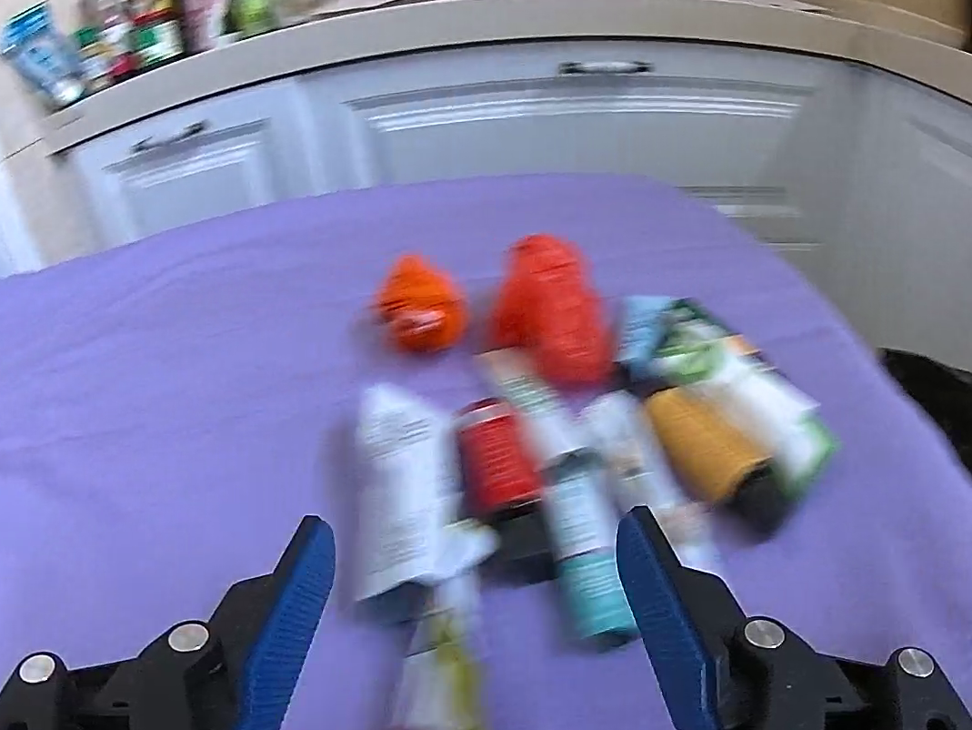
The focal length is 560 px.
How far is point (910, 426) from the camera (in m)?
0.198
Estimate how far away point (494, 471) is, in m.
0.192
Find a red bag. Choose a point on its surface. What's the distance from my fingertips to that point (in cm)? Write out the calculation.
Where the fingertips would meet: at (473, 531), depth ~ 13.1 cm
Red bag: at (549, 310), depth ~ 23.5 cm
Forward = object depth - fingertip depth = 23.5 - 13.1 = 10.4 cm
Right of the fingertips ~ 3.2 cm
Down from the fingertips ~ -6.7 cm
Total distance = sqrt(forward**2 + right**2 + down**2) = sqrt(10.4**2 + 3.2**2 + (-6.7)**2) = 12.8 cm
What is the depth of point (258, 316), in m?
0.335
